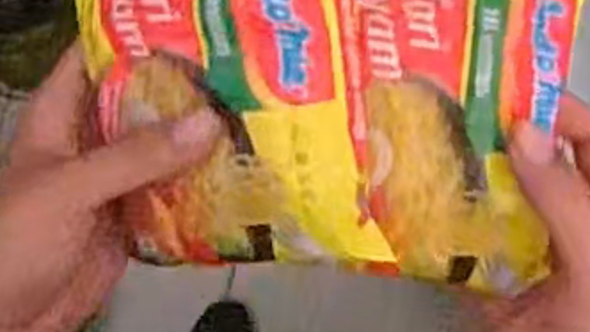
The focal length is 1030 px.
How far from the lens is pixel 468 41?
0.380m

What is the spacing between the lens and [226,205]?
0.385 metres

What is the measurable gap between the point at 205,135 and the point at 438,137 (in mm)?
87

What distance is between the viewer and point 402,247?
0.404m

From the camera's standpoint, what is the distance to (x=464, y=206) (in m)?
0.392

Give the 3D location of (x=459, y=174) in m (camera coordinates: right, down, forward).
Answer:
(0.062, 0.003, 0.388)

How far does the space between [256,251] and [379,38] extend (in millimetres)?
92

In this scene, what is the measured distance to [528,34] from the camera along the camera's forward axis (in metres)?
0.376

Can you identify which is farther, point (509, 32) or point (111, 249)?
point (111, 249)

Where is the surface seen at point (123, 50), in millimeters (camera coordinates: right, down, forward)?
(-64, -43, 386)

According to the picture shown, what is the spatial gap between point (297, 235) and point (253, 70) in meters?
0.063

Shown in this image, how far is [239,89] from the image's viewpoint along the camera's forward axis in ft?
1.209

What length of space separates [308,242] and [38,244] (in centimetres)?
10.0

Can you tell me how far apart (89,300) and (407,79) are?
15.8cm

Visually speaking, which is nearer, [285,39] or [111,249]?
[285,39]

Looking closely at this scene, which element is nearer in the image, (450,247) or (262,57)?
(262,57)

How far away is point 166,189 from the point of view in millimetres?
393

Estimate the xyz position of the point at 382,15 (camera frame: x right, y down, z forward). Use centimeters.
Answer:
(3.3, -5.7, 38.6)

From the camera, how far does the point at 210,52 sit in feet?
1.211

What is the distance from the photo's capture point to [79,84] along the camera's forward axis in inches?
16.02

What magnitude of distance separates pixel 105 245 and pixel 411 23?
15.2 cm
